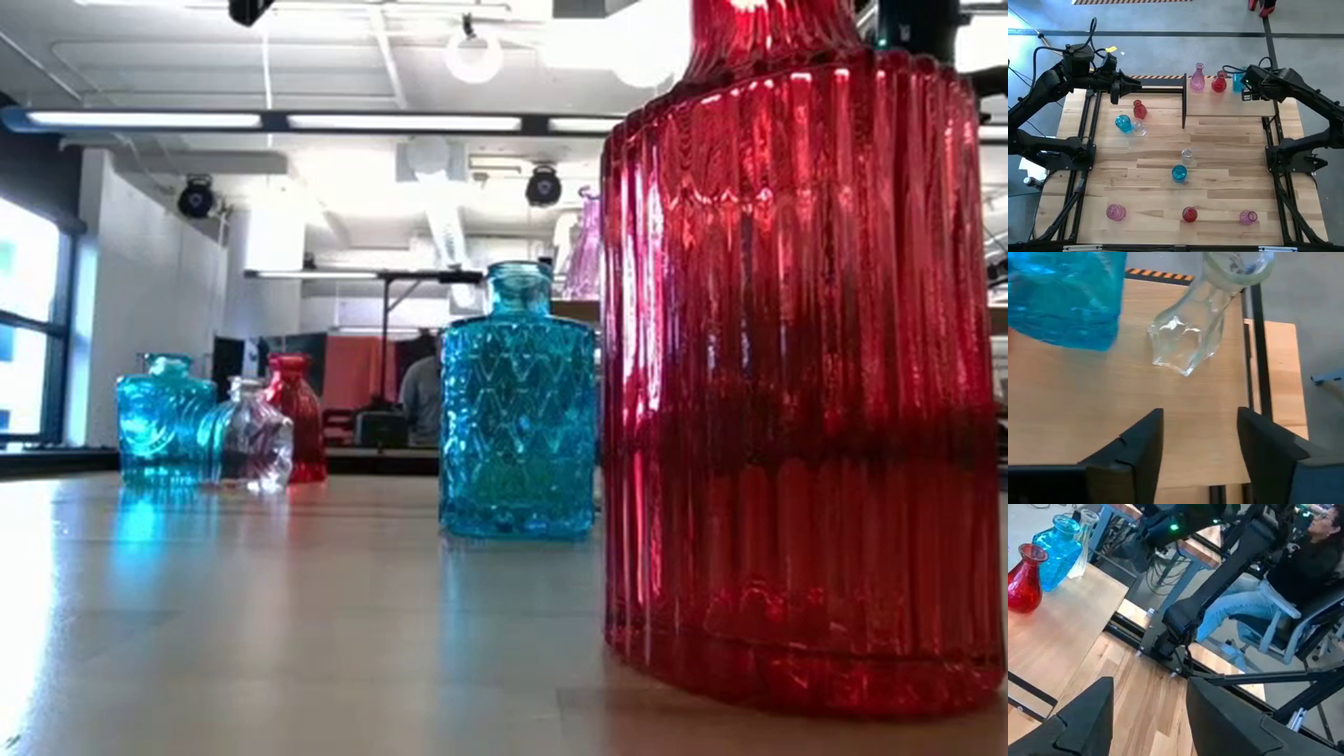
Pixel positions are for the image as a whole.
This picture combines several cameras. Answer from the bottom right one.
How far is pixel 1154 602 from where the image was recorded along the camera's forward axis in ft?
8.80

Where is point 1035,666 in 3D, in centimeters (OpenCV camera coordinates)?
(-19.8, 5.2, 40.6)

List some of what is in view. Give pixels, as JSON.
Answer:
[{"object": "person", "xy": [1314, 550]}, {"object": "clear vase", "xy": [1076, 551]}]

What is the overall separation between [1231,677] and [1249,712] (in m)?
0.75

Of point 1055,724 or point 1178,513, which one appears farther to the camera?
point 1178,513

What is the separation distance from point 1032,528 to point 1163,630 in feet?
7.62

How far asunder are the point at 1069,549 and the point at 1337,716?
10.718 feet

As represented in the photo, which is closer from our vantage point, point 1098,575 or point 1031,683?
point 1031,683

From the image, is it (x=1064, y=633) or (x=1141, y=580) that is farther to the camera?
(x=1141, y=580)

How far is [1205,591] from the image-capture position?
0.72 metres

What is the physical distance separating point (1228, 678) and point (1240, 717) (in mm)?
756

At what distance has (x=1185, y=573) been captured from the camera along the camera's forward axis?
1764 mm

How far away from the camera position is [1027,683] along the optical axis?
346 mm

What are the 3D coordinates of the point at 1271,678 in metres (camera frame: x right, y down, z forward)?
(0.231, 0.122, 0.796)

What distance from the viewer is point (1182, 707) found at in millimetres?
744

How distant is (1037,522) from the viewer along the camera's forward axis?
8.978 feet

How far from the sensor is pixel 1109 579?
0.69m

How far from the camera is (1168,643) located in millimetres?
790
